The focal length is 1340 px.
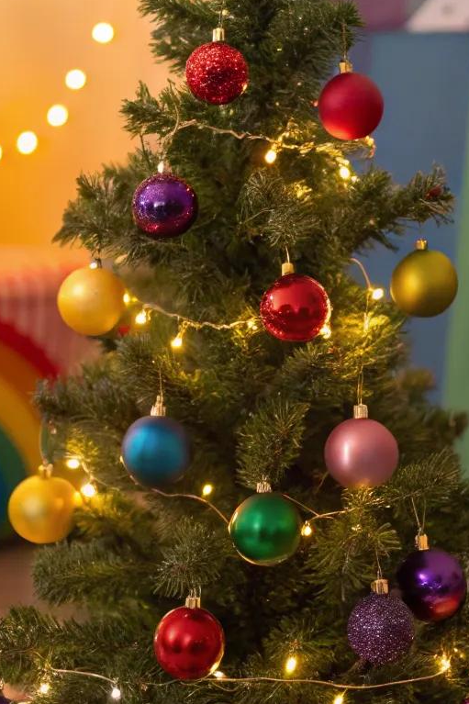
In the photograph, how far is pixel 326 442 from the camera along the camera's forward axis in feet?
4.23

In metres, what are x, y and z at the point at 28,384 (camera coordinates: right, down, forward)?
(-0.46, 0.07, 3.03)

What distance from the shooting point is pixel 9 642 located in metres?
1.26

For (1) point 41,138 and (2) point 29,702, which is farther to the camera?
(1) point 41,138

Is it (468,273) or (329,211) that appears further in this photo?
(468,273)

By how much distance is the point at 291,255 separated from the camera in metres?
1.28

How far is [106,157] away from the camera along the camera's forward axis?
3434 millimetres

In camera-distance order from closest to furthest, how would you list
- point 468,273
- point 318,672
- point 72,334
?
point 318,672 → point 468,273 → point 72,334

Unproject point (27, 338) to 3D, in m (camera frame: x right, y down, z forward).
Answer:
(-0.46, -0.03, 2.99)

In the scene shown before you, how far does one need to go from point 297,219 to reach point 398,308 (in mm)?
210

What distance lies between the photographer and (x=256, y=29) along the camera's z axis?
1290 mm

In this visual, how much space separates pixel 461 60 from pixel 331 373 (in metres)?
1.50

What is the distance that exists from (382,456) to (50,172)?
254 cm

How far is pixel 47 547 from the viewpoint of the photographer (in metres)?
1.41

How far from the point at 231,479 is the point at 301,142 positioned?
0.34m

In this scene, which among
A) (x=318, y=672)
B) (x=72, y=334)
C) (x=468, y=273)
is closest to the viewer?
(x=318, y=672)

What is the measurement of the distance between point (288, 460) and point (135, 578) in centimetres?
22

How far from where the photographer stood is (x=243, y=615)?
4.33 ft

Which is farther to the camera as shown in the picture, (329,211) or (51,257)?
(51,257)

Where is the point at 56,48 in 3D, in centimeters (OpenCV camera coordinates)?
(-47, -80, 351)

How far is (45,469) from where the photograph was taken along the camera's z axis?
1397 mm

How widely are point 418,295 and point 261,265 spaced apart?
0.16m

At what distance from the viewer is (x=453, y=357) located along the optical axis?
8.73 ft
